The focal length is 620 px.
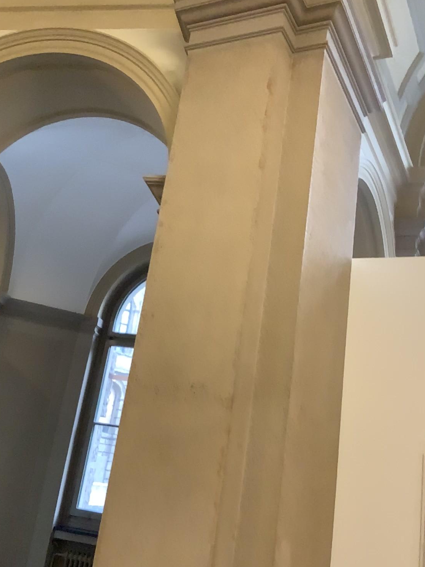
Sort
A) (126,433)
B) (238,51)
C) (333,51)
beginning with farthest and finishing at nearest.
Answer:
1. (333,51)
2. (238,51)
3. (126,433)

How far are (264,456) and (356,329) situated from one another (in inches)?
48.6

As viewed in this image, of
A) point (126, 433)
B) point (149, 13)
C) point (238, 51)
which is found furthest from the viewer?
point (149, 13)

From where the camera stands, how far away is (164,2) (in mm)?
3744

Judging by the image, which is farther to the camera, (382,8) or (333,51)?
(382,8)

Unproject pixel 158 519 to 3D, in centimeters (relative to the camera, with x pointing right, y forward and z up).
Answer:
(-22, 254, -96)

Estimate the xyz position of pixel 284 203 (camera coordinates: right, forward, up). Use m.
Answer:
(0.34, 2.91, 0.38)

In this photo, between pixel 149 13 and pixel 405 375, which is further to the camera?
pixel 149 13

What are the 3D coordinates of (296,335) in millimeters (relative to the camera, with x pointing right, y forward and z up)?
(383, 2820, -238)

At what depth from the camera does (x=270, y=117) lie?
2963 millimetres

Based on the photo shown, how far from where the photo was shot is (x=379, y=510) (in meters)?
3.21

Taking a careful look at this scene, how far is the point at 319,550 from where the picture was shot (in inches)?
120

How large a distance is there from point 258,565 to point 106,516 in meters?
0.68

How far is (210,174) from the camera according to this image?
300 cm

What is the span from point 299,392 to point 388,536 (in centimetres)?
99

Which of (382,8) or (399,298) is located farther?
(382,8)

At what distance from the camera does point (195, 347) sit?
272cm

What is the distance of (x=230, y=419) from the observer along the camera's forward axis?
257cm

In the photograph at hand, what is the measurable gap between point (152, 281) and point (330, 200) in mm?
1133

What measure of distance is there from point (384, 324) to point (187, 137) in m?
1.54

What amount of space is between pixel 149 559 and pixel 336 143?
7.72 ft

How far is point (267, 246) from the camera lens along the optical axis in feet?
9.38

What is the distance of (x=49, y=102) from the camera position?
13.9ft
